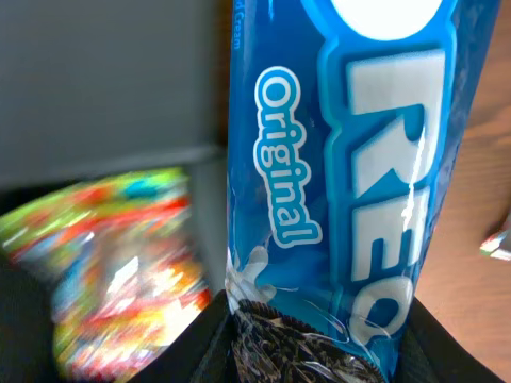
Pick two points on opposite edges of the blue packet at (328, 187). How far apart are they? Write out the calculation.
Actual span: about 4.0 cm
Endpoints: (228, 185), (446, 190)
Span in the image = sqrt((446 - 228)^2 + (190 - 185)^2) = 218 px
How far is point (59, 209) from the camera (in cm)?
25.9
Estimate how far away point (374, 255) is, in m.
0.062
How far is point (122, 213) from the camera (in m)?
0.256
